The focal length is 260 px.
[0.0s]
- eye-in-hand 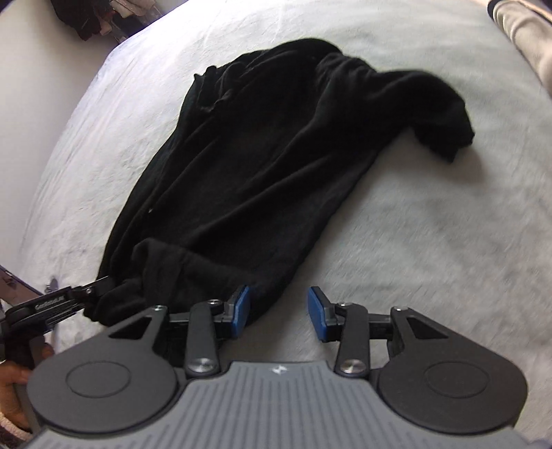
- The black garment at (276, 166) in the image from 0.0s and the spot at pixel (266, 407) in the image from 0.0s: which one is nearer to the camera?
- The spot at pixel (266, 407) in the image from 0.0s is closer.
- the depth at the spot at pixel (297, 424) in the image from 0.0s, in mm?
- About 38 mm from the camera.
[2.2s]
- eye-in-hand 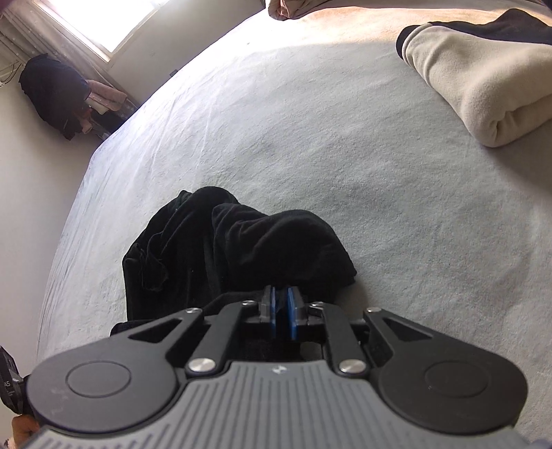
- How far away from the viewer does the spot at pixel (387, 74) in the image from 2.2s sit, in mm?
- I'd say 233 mm.
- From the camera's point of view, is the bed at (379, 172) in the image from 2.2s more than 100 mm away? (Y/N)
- Y.
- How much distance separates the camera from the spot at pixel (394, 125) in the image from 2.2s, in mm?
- It's roughly 201 mm from the lens.
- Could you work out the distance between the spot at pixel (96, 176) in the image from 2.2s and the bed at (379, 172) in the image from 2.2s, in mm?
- Best guess: 1132 mm.
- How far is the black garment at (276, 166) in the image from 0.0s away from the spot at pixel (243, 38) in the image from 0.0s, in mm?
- It comes to 272 mm.
